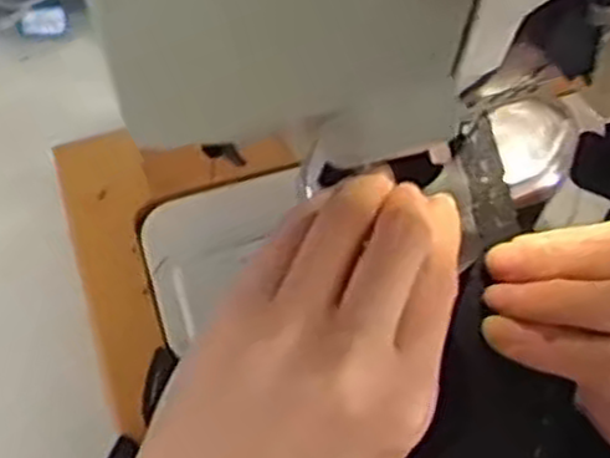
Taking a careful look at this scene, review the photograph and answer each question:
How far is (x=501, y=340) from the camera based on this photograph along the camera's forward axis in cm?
28.1

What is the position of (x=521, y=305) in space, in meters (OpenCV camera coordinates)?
(0.067, 0.024, 0.281)

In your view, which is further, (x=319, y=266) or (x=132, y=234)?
(x=132, y=234)

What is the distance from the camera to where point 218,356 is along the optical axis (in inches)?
9.71

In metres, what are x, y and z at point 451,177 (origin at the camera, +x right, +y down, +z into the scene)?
(0.050, -0.017, 0.307)

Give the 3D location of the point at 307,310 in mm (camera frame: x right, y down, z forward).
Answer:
(1, 21, 242)

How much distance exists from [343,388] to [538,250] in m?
0.09

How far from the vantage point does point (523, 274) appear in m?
0.28

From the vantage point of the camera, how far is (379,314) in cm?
24.1

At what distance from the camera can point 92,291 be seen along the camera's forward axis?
0.50 meters

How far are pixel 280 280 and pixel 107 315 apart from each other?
264mm

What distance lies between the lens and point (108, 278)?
49.7 cm

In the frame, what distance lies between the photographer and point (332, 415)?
23.0cm

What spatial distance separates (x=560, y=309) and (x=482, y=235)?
0.135 ft

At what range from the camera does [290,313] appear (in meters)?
0.24

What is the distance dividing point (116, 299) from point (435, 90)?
1.120 feet

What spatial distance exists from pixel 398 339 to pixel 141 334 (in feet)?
0.87

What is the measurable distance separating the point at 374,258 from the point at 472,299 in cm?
5.9

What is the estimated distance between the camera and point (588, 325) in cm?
26.5
